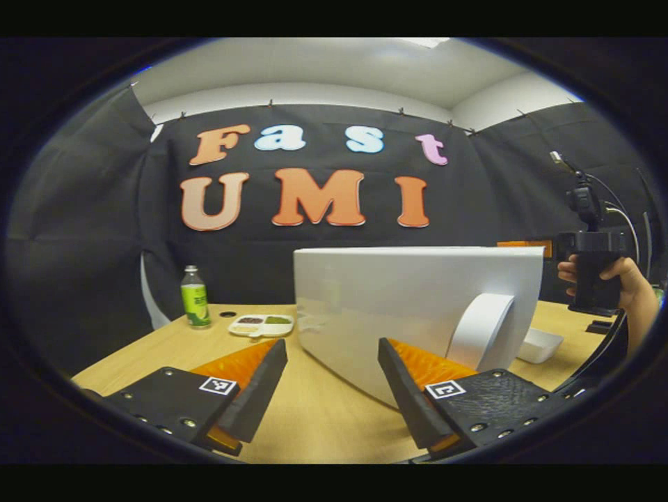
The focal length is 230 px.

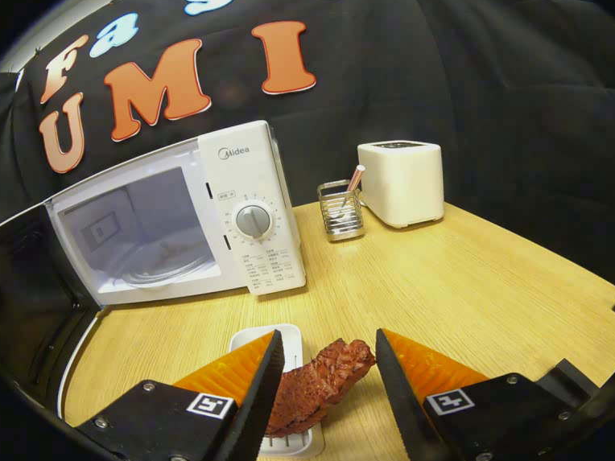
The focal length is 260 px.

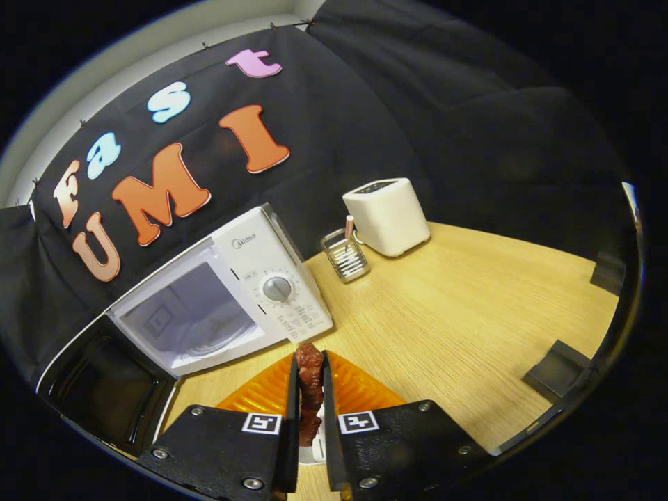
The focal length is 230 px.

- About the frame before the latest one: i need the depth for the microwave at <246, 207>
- 11.1 in.
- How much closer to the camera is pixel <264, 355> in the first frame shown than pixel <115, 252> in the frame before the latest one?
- 12.9 in.
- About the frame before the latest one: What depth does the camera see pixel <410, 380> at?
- 3.3 in.
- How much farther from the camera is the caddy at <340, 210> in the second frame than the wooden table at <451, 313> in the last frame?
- 8.3 in.
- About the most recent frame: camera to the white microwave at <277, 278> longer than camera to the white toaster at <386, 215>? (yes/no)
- No.
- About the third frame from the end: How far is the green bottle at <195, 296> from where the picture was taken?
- 17.4 in.
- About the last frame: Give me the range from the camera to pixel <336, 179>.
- 28.2 in.
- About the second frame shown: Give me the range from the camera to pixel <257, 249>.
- 12.2 in.
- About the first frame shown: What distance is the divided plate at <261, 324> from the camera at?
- 20.5 in.
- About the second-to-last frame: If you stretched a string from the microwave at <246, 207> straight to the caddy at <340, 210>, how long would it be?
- 9.5 in.
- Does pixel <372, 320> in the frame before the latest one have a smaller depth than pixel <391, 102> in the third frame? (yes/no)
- Yes.
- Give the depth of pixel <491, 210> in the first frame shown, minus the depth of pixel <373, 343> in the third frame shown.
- 31.3 in.
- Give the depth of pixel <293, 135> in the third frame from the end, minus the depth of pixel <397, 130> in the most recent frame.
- 8.0 in.
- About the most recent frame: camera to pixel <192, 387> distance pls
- 12.3 in.
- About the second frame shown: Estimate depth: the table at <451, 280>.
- 11.4 in.
